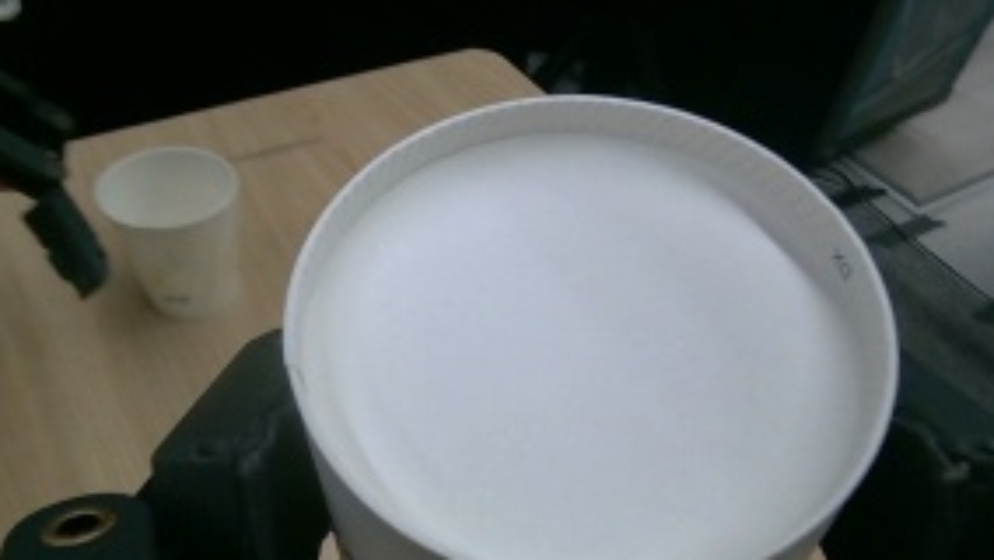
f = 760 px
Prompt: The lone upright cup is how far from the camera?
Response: 39.5 cm

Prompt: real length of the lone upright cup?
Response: 9.4 cm

